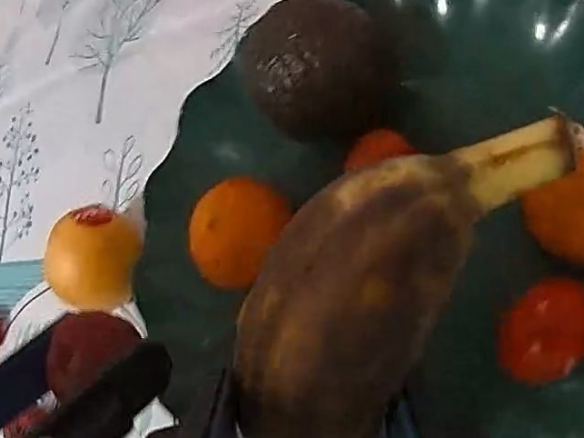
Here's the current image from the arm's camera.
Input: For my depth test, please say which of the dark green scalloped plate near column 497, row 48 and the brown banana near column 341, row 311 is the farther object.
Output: the dark green scalloped plate
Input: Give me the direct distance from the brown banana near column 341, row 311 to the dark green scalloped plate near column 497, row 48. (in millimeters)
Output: 157 millimeters
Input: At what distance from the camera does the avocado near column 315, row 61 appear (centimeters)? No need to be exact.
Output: 20 centimeters
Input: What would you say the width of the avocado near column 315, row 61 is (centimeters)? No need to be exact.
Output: 6 centimeters
